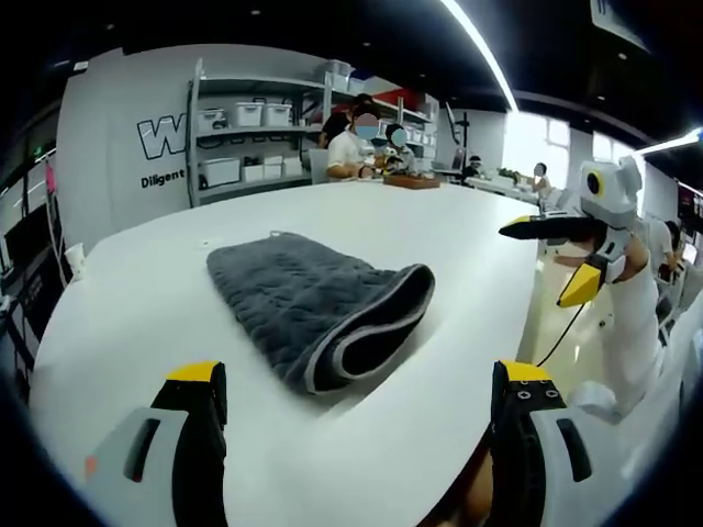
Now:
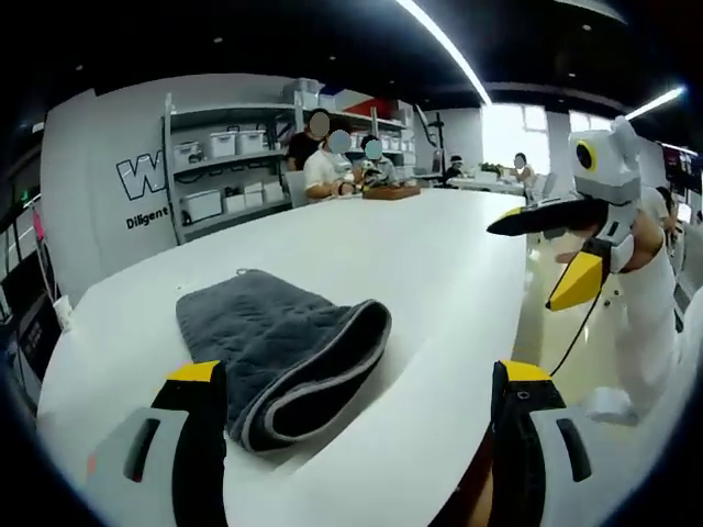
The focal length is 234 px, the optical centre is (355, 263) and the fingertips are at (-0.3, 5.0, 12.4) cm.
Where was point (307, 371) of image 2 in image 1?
[368, 316]
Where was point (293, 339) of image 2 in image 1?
[345, 292]
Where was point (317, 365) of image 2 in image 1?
[376, 312]
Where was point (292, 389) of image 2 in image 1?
[356, 330]
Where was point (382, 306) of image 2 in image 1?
[428, 270]
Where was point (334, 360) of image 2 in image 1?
[387, 311]
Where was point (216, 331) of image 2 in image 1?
[260, 282]
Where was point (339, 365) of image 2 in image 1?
[392, 315]
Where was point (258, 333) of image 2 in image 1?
[306, 286]
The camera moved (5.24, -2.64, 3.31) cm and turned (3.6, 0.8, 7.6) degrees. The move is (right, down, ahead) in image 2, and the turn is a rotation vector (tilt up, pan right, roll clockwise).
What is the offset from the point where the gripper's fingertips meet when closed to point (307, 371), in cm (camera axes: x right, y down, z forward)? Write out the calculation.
In image 1: (368, 316)
Lens distortion: too large to triangulate
Estimated depth ≈ 16.2 cm
Right of the camera ≈ -3.7 cm
Down from the camera ≈ 8.3 cm
Offset = (right, down, depth) - fingertips = (-3.7, 8.3, 16.2) - (-0.3, 5.0, 12.4) = (-3.4, 3.3, 3.8) cm
Between the fingers? no
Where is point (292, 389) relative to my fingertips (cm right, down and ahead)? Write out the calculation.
In image 1: (356, 330)
Lens distortion: too large to triangulate
Estimated depth ≈ 14.8 cm
Right of the camera ≈ -4.6 cm
Down from the camera ≈ 9.2 cm
Offset = (right, down, depth) - fingertips = (-4.6, 9.2, 14.8) - (-0.3, 5.0, 12.4) = (-4.3, 4.2, 2.4) cm
Between the fingers? no
